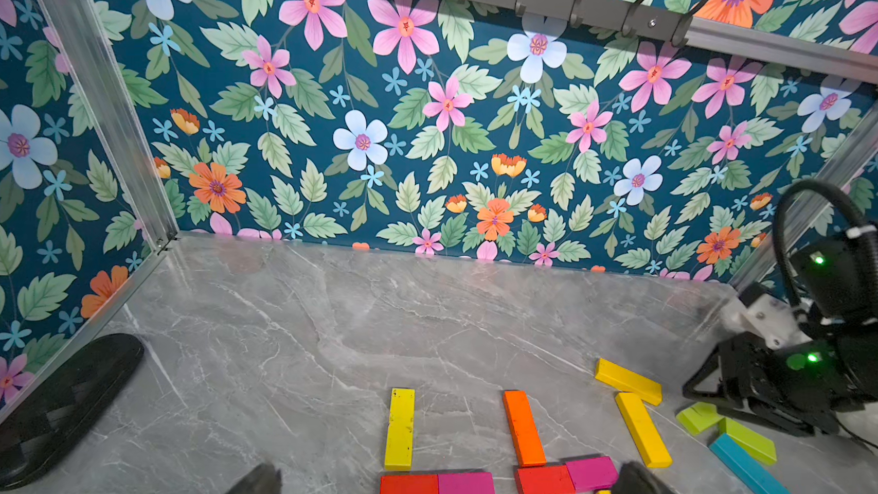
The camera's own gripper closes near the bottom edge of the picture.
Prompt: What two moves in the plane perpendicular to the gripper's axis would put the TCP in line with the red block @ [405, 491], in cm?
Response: 5.1 centimeters left; 24.7 centimeters down

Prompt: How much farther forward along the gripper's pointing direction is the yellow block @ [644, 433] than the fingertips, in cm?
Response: 25.4 centimeters

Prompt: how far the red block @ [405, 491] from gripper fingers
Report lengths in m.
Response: 0.300 meters

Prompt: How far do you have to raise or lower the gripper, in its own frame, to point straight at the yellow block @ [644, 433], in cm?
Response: 27.5 centimeters down

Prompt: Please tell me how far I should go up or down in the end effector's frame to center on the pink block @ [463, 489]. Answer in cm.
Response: 25.8 centimeters down

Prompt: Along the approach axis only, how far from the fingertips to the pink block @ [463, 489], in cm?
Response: 17.2 centimeters

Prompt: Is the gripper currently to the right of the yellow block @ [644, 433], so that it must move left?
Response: No

